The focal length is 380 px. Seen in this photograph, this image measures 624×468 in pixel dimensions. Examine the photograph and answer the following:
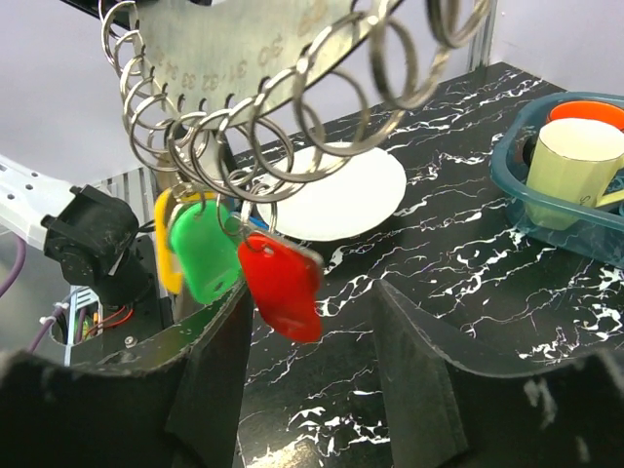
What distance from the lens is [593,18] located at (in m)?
0.597

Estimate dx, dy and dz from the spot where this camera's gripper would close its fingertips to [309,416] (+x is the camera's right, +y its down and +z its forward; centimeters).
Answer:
(-0.4, 14.9, 20.9)

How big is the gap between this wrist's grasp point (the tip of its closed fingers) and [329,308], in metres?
0.296

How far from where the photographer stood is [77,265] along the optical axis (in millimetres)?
391

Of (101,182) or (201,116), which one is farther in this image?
(101,182)

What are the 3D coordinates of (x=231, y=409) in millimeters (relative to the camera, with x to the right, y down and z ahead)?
(-25, 51, 114)

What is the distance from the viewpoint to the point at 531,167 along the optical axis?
1.431 feet

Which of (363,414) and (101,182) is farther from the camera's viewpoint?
(101,182)

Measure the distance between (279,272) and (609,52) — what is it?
741mm

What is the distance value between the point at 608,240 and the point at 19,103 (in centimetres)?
81.0

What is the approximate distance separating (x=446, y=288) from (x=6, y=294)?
23.42 inches

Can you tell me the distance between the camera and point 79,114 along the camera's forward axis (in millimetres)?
621

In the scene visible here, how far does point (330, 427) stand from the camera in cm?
34.9

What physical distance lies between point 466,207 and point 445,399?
48.1cm

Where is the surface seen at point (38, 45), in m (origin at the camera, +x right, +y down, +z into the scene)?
(-0.399, -0.278, 0.544)

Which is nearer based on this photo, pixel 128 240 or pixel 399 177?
pixel 128 240

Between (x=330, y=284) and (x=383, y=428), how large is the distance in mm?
173

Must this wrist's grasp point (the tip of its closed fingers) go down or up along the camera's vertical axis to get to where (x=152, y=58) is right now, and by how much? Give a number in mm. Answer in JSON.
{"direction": "up", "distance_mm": 69}

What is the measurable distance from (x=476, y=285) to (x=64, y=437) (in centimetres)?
42.8

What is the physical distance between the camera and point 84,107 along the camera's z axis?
0.617 metres

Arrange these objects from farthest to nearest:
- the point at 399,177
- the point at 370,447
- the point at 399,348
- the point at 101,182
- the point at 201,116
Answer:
the point at 101,182
the point at 399,177
the point at 370,447
the point at 399,348
the point at 201,116

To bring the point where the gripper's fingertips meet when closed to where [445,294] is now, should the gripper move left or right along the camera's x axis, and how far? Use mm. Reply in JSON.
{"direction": "right", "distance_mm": 47}

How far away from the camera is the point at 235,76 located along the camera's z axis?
0.075 m

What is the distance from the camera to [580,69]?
0.647m

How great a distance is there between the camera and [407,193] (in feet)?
1.815

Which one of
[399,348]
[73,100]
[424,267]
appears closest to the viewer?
[399,348]

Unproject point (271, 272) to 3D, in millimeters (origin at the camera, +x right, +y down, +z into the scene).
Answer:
(-13, 10, 109)
